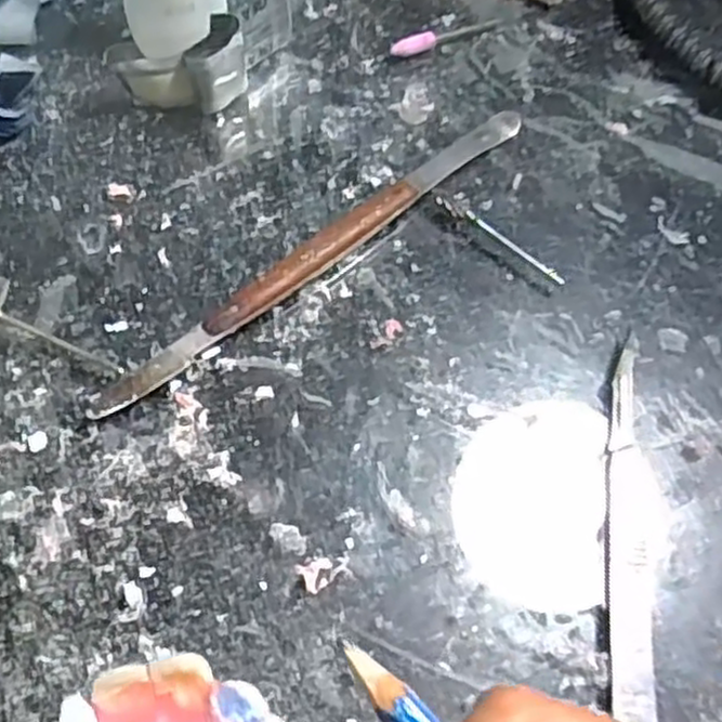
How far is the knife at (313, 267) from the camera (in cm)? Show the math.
Edges: (88, 418), (516, 111)
Real size across the view ≈ 16.9 cm
Size in pixels = √((516 - 88)² + (418 - 111)²) = 527 px
Focal length ≈ 810 px
Distance from the camera = focal length × real size / size in pixels = 810 × 16.9 / 527 = 26.0 cm
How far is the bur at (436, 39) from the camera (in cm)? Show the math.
Edges: (389, 52), (501, 19)
Real size across the view ≈ 4.4 cm
Size in pixels = √((501 - 389)² + (52 - 19)²) = 117 px
Distance from the camera = focal length × real size / size in pixels = 810 × 4.4 / 117 = 30.5 cm
